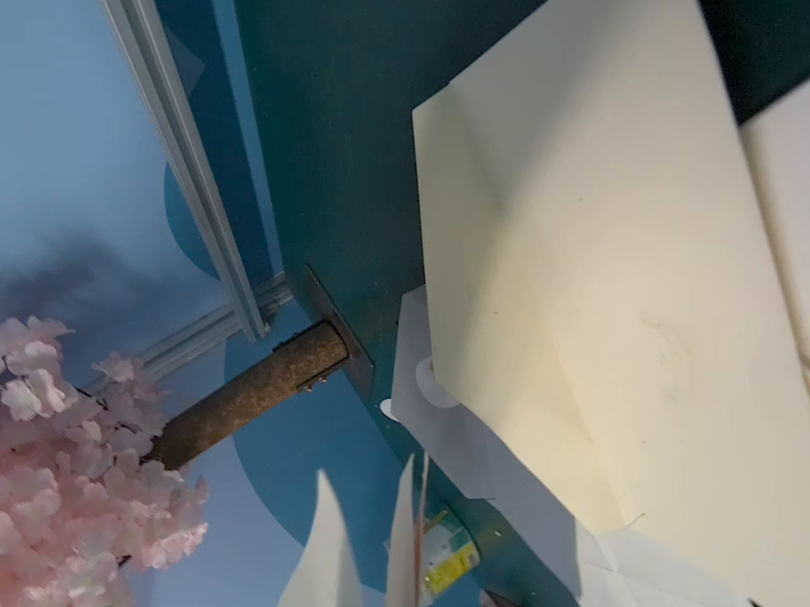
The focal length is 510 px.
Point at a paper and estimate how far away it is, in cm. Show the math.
Pixel: (607, 312)
Edge pixels: (452, 393), (783, 302)
Size in pixels = sqrt((783 - 452)^2 + (393 - 302)^2) = 343 px
True size ≈ 13.7 cm
Depth = focal length * true size / size in pixels = 510 * 13.7 / 343 = 20.4 cm
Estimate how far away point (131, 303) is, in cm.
68.5
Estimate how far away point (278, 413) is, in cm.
78.6
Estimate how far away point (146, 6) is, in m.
0.336
